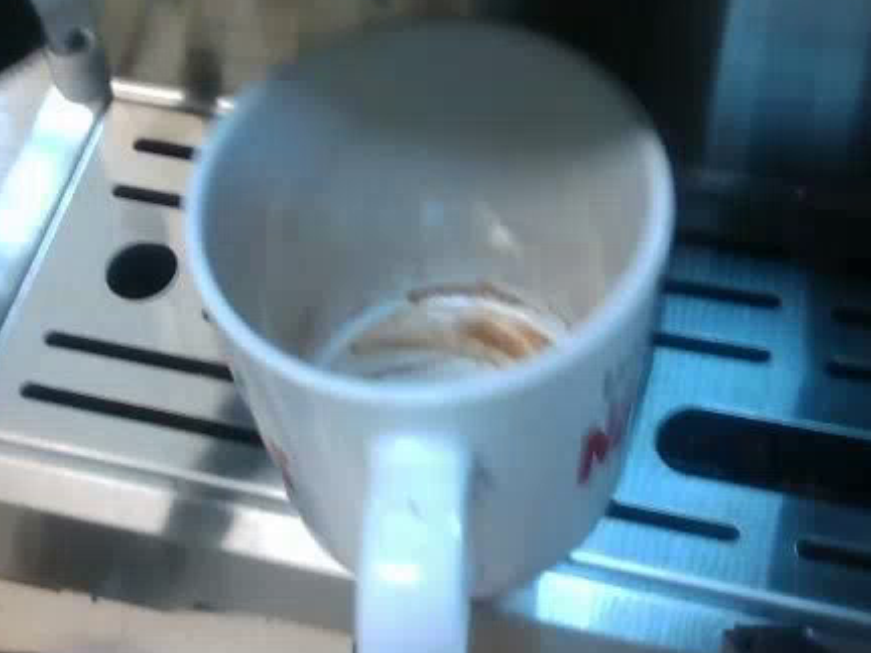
1. Pretend the robot grabs the drip tray @ (x=831, y=474) and brings it to the mug @ (x=464, y=168). Does the gripper carry it left or right in the frame?
left
2. Robot gripper fingers open to 20 centimeters: is the mug @ (x=464, y=168) narrow enough to fit between them?
yes
3. Measured from the drip tray @ (x=831, y=474), is the mug @ (x=464, y=168) up or down in the camera frame?
up
